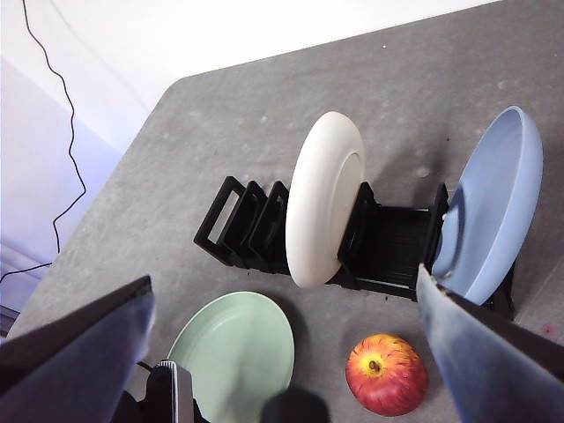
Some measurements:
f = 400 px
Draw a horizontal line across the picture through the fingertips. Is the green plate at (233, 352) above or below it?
below
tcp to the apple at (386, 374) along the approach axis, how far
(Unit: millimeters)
around 167 mm
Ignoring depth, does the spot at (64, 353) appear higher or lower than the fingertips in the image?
lower
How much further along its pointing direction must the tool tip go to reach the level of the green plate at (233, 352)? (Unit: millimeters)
around 309 mm
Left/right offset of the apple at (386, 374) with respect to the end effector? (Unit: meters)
right: 0.089 m
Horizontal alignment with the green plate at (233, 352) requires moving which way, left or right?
left
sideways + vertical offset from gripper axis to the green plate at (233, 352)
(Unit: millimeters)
left: 72 mm, then down: 295 mm
